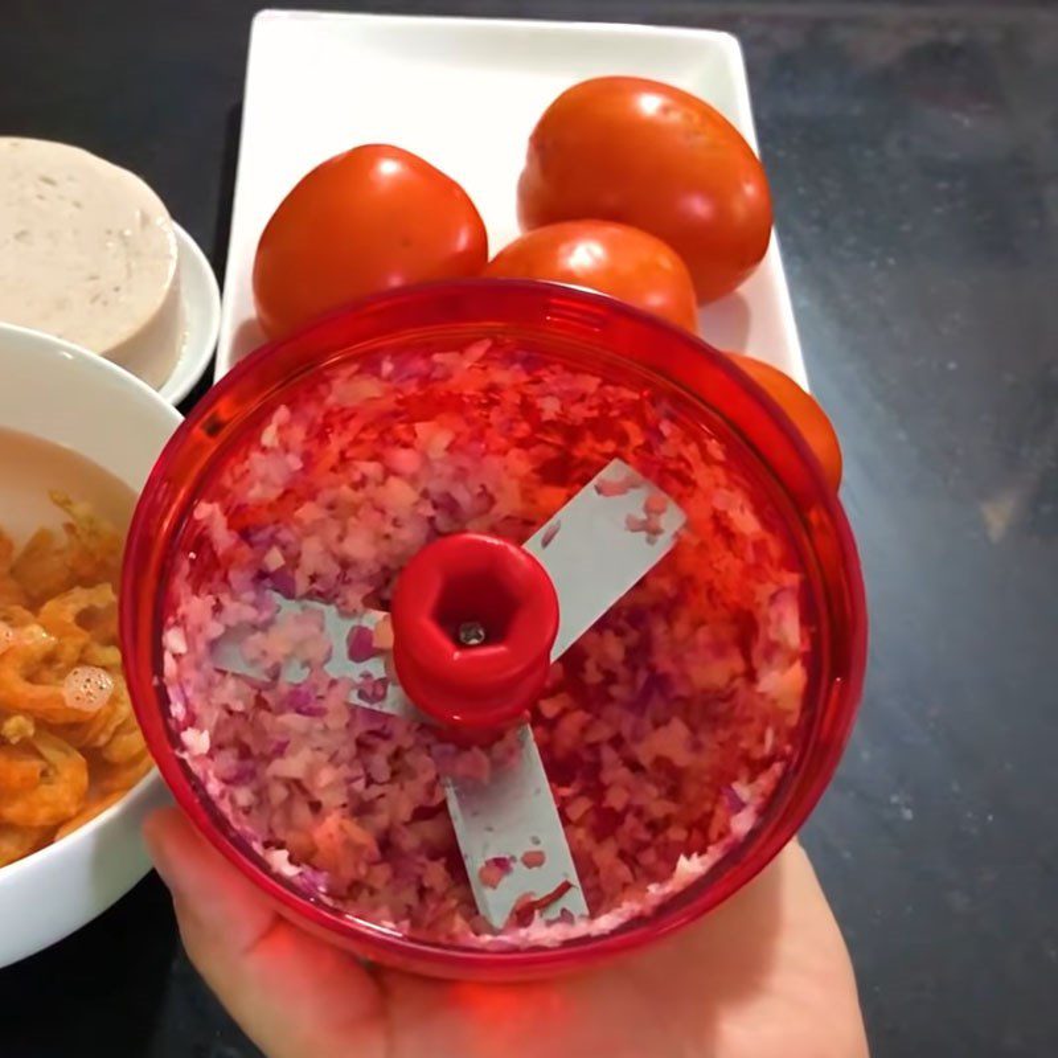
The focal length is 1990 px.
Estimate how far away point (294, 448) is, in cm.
38.1
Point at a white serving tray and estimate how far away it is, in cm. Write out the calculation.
Pixel: (462, 126)
Edges: (244, 102), (755, 142)
Size in the image = sqrt((755 - 244)^2 + (142 - 102)^2) = 513 px
Actual size ≈ 14.1 cm
Depth = focal length * actual size / size in the image = 1990 * 14.1 / 513 = 54.7 cm
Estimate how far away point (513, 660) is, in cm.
35.0
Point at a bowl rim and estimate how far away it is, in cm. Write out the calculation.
Pixel: (401, 311)
Edges: (253, 353), (750, 877)
Size in the image = sqrt((750 - 253)^2 + (877 - 353)^2) = 722 px
Actual size ≈ 12.9 cm
Depth = focal length * actual size / size in the image = 1990 * 12.9 / 722 = 35.6 cm
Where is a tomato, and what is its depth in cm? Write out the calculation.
Pixel: (651, 175)
Edges: (540, 122), (770, 230)
Size in the image = sqrt((770 - 540)^2 + (230 - 122)^2) = 254 px
Actual size ≈ 6.1 cm
Depth = focal length * actual size / size in the image = 1990 * 6.1 / 254 = 47.8 cm
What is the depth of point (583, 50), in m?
0.564
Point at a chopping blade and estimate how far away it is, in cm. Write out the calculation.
Pixel: (515, 784)
Edges: (475, 899), (618, 459)
Size in the image = sqrt((618 - 475)^2 + (899 - 459)^2) = 463 px
Actual size ≈ 8.8 cm
Depth = focal length * actual size / size in the image = 1990 * 8.8 / 463 = 37.8 cm
